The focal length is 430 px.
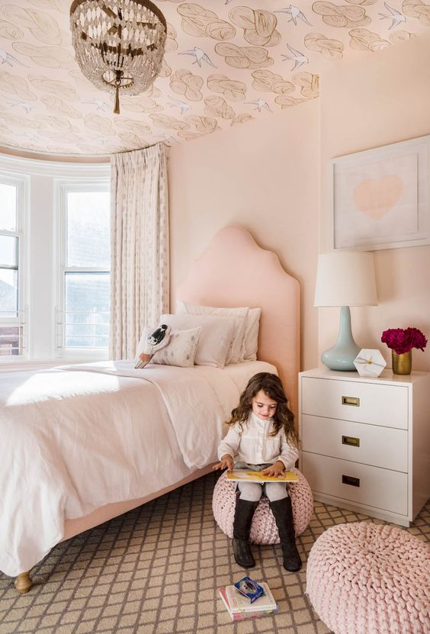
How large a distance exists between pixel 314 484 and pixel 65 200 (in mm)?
3539

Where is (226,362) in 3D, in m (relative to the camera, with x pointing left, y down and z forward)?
(-0.08, 0.30, 2.88)

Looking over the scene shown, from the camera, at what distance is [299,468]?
248 centimetres

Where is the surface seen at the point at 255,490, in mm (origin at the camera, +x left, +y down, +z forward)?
(-163, 704, 1759)

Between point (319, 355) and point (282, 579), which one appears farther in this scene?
point (319, 355)

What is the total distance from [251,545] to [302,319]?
5.38 feet

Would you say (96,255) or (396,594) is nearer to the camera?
(396,594)

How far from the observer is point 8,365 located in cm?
395

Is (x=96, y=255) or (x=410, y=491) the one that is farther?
(x=96, y=255)

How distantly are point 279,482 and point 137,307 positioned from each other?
255 centimetres

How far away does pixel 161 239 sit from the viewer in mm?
3896

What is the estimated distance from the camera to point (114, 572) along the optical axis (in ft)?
5.48

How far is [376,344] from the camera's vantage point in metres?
2.60

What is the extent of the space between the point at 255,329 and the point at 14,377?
62.5 inches

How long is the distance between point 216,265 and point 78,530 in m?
2.23

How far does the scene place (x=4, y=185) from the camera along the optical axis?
13.6 ft

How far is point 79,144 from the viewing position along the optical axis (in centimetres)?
393

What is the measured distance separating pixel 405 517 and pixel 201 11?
2.65 metres

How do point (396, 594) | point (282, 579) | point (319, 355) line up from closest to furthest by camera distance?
1. point (396, 594)
2. point (282, 579)
3. point (319, 355)

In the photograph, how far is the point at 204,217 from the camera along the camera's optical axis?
373 centimetres

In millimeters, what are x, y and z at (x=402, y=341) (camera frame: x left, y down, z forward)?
(-966, 125, 2223)

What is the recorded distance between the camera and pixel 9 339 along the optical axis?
13.5 ft

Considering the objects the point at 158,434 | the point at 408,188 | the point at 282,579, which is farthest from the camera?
the point at 408,188
